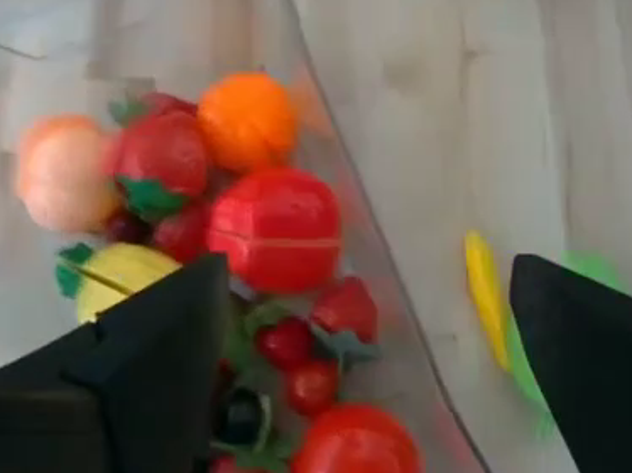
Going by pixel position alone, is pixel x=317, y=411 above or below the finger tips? below
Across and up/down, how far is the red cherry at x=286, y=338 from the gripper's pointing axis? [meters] left by 0.026 m, down by 0.091 m
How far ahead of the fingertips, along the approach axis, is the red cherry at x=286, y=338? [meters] 0.105 m
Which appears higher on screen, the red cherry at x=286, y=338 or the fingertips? the fingertips
